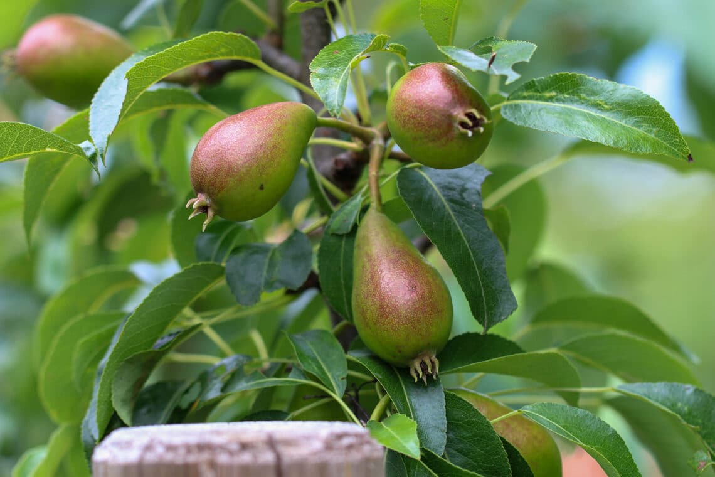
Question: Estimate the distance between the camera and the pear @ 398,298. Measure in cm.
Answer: 36.6 cm.

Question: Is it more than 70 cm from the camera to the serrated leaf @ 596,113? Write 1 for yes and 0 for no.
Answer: 0

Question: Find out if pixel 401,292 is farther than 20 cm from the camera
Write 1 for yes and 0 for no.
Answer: 1

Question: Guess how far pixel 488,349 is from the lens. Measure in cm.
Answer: 40.4 cm.

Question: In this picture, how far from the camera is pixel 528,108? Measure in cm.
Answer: 38.3 cm.

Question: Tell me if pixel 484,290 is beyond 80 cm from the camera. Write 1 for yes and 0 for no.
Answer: 0

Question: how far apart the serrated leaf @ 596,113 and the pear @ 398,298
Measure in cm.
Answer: 9.2 cm.

